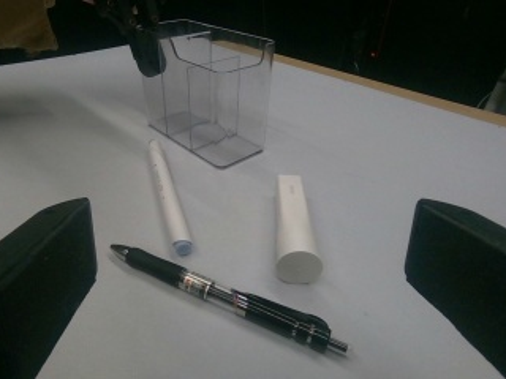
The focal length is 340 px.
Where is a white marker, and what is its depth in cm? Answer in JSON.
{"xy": [179, 234], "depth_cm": 22.1}
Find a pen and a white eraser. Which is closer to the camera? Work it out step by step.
Pen: at (298, 326), depth ~ 17.0 cm
White eraser: at (298, 259), depth ~ 19.2 cm
Comparison: 17.0 < 19.2
Closer: pen
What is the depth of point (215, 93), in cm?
26.9
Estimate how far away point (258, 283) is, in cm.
20.3
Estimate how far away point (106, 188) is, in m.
0.282
